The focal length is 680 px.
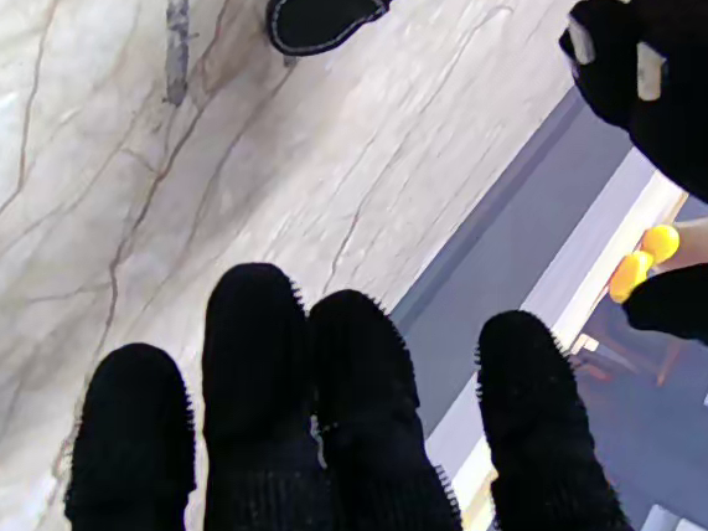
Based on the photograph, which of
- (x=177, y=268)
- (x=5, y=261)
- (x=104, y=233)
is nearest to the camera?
(x=5, y=261)

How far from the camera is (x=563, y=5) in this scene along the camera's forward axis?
1.744ft

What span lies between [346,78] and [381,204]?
0.388 feet

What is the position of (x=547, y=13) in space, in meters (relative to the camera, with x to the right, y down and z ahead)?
(0.144, -0.185, 0.505)

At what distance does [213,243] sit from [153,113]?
0.074 m

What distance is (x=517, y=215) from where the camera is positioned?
59.7 cm

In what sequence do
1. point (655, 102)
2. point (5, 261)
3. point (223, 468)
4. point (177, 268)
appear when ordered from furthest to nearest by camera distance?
point (177, 268)
point (5, 261)
point (655, 102)
point (223, 468)

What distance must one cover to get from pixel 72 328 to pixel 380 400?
0.515 feet

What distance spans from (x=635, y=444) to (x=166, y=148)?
371mm

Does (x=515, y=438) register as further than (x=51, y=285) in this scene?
No

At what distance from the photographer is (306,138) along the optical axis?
0.302 m

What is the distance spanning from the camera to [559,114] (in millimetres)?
665

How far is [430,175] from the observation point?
469 millimetres

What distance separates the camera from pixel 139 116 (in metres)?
0.212

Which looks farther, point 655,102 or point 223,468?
point 655,102

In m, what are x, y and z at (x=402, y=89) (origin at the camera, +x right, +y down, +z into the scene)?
(0.027, -0.089, 0.359)

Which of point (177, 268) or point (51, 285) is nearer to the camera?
point (51, 285)

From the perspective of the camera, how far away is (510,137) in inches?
23.33

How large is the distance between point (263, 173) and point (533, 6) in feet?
0.922

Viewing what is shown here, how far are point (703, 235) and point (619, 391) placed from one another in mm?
170

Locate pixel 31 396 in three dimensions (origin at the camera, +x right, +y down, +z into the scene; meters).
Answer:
(-0.105, 0.044, 0.232)

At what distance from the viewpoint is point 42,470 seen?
0.846 feet

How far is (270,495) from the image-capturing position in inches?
3.61
